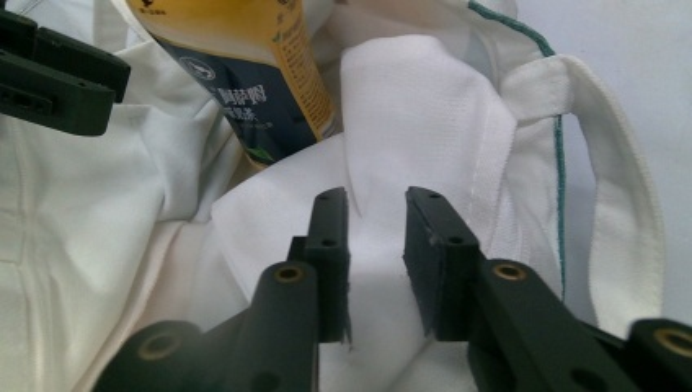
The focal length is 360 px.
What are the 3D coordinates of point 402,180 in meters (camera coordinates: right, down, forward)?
(0.023, -0.006, 0.147)

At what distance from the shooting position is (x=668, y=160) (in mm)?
182

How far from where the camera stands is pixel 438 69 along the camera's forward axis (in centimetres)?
14.5

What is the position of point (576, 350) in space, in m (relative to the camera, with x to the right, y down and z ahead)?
(0.033, 0.022, 0.049)

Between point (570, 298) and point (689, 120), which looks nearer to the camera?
point (570, 298)

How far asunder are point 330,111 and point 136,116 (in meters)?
0.101

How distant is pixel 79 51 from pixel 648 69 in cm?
30.9

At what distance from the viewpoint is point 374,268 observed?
4.44 inches

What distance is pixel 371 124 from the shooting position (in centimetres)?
16.0

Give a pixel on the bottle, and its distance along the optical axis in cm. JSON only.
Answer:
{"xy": [247, 74], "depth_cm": 13.4}

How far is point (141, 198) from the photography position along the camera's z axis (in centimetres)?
16.8

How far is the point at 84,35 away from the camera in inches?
9.49

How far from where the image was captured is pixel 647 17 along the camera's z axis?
0.228m

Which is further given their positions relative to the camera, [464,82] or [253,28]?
[464,82]

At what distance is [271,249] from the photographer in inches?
5.19

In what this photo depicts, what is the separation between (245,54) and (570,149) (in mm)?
177

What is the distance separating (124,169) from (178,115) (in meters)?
0.039

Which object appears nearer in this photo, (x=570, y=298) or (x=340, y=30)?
(x=570, y=298)
